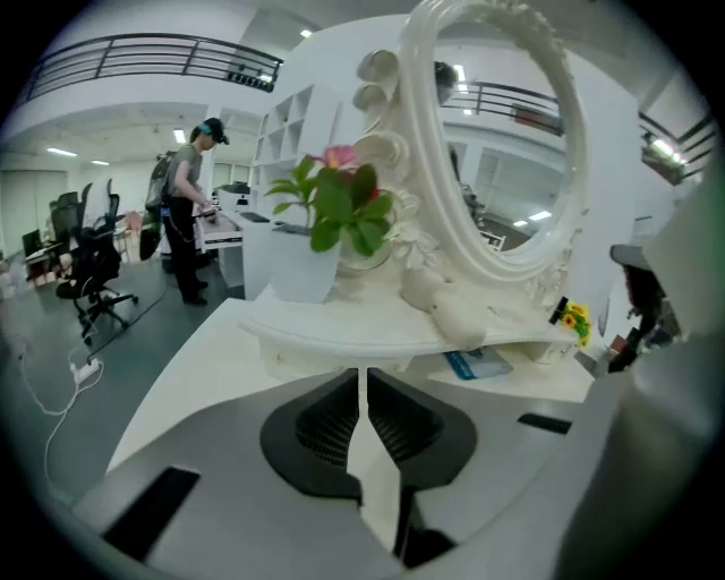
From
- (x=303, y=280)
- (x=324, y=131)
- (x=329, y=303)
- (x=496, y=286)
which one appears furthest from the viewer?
(x=324, y=131)

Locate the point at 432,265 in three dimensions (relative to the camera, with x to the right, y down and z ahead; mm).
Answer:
(111, -35, 258)

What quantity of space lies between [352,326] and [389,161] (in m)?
0.202

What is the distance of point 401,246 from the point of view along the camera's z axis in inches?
9.53

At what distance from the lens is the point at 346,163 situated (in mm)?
133

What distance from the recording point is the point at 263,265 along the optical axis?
1171 millimetres

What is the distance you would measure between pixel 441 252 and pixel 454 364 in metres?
0.189

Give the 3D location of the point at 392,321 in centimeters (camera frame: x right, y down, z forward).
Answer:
(3.2, 3.6, 17.9)

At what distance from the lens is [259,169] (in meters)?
1.347

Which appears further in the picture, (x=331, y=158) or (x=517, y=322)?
(x=517, y=322)

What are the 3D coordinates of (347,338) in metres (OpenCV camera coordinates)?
(-0.013, 0.043, 0.141)

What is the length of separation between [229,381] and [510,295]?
502mm

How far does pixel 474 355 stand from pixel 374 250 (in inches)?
11.47

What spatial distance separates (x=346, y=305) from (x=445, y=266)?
179 millimetres

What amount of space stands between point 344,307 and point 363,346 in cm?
5.5

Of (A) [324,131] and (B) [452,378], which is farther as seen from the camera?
(A) [324,131]

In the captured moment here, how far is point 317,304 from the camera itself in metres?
0.175

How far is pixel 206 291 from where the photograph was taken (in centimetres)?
135.0

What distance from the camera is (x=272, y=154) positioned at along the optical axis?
1.255 meters

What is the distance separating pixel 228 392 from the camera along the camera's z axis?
146 mm

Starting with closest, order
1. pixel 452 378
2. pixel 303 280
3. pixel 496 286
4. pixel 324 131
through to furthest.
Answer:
1. pixel 303 280
2. pixel 452 378
3. pixel 496 286
4. pixel 324 131

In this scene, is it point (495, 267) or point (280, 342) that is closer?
point (280, 342)

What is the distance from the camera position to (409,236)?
0.771 feet
